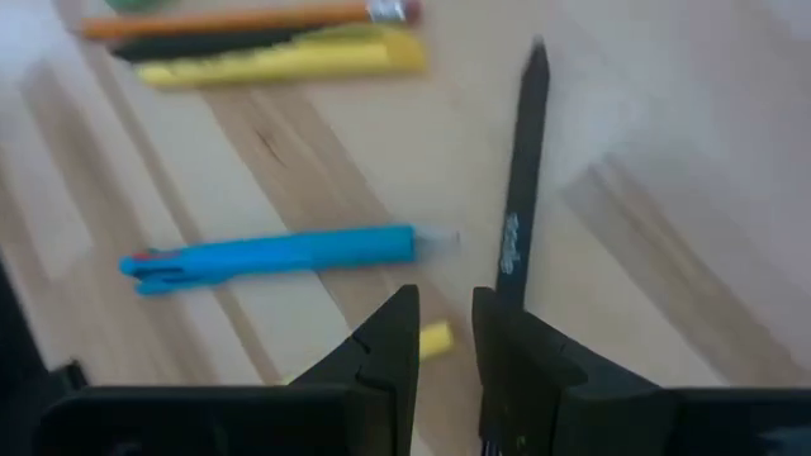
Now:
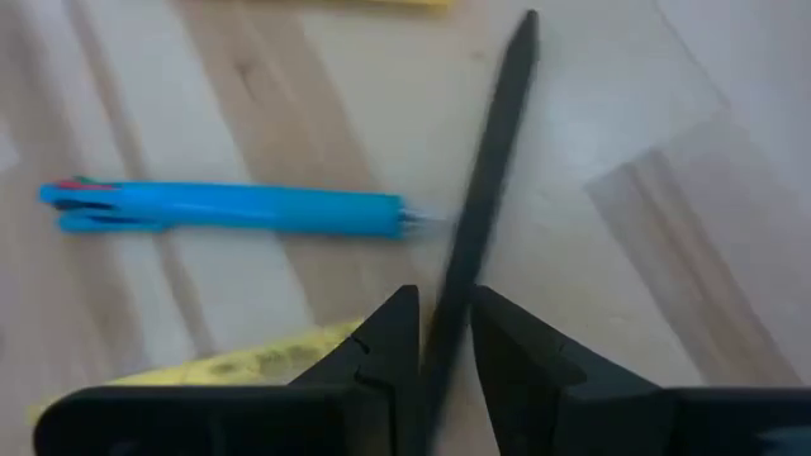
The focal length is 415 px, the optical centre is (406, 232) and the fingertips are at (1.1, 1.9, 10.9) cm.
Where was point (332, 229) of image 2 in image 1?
[360, 261]
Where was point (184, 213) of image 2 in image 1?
[236, 266]
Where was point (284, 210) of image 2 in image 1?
[318, 252]
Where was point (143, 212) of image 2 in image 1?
[204, 270]
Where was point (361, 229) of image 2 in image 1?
[384, 257]
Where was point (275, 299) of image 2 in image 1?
[322, 327]
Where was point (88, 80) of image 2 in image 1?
[138, 163]
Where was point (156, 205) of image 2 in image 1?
[213, 263]
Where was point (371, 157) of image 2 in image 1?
[384, 197]
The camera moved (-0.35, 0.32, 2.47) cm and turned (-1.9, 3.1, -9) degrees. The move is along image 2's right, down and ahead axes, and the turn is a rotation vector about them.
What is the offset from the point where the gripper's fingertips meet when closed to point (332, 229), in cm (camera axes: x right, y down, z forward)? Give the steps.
In image 1: (360, 261)
Lens distortion: small
With the camera's turn undone = (360, 261) rotated by (1.9, -3.1, 9) degrees = (334, 238)
Disparity in y = 238 − 229 = 9 px, too small to triangulate
Estimated depth ≈ 12.4 cm
Right of the camera = (x − centre x) × depth / focal length = (332 − 406) × 12.4 / 415 = -2.2 cm
Down from the camera = (y − centre y) × depth / focal length = (229 − 232) × 12.4 / 415 = -0.1 cm
Offset = (right, down, depth) − fingertips = (-2.2, -0.1, 12.4) − (1.1, 1.9, 10.9) = (-3.3, -2.0, 1.5) cm
Would the fingertips close on that exact spot? no
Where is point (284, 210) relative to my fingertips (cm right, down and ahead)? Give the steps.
In image 1: (318, 252)
Lens distortion: small
With the camera's turn undone = (318, 252) rotated by (1.9, -3.1, 9) degrees = (293, 222)
Disparity in y = 222 − 210 = 12 px
Pixels from centre = 222 − 232 = -10 px
Depth = (focal length × move down − pixels from centre × move ahead) / disparity = (415 × 0.32 − (-10) × 2.47) / 12 = (132.8 − (-24.7)) / 12 = 157.5 / 12 = 13.1 cm
Right of the camera = (x − centre x) × depth / focal length = (284 − 406) × 13.1 / 415 = -3.9 cm
Down from the camera = (y − centre y) × depth / focal length = (210 − 232) × 13.1 / 415 = -0.7 cm
Offset = (right, down, depth) − fingertips = (-3.9, -0.7, 13.1) − (1.1, 1.9, 10.9) = (-5.0, -2.6, 2.2) cm
Would the fingertips close on that exact spot? no
